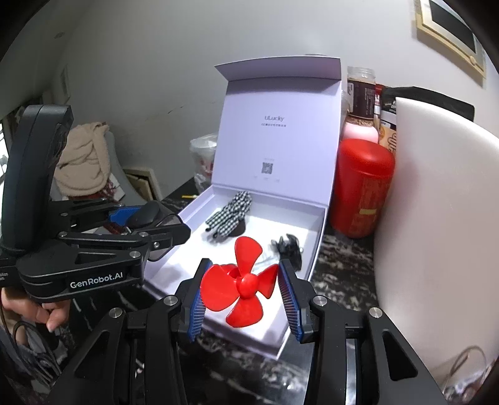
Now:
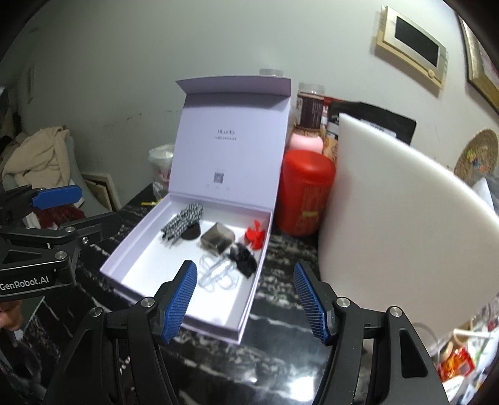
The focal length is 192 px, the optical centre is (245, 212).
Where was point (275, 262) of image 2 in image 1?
[328, 266]
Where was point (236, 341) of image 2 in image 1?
[274, 356]
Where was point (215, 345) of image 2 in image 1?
[249, 358]
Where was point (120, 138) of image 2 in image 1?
[161, 131]
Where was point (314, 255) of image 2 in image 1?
[369, 259]
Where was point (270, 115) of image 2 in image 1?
[321, 99]
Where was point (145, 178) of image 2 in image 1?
[187, 171]
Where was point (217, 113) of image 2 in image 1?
[262, 98]
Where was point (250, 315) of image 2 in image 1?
hidden
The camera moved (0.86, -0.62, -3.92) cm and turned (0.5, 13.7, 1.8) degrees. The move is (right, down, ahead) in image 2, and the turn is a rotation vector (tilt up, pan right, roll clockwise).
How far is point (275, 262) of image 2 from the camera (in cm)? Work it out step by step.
Match in image 1: (328, 266)
Lens distortion: too large to triangulate
Depth ~ 32.9 cm
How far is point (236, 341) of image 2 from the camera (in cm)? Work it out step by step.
Match in image 1: (274, 356)
Lens distortion: too large to triangulate
Depth ~ 21.4 cm
